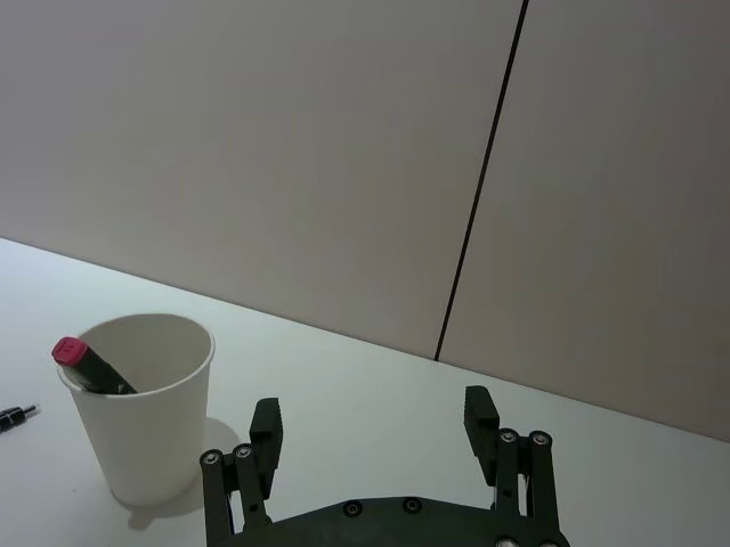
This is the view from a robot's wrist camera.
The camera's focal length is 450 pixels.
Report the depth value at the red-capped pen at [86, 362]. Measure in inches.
11.0 in.
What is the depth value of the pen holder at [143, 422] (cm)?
31.6 cm.
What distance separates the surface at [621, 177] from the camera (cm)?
45.0 cm.
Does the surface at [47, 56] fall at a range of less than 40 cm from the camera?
No.
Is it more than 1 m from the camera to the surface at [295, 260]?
No.
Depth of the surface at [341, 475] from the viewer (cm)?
42.6 cm.
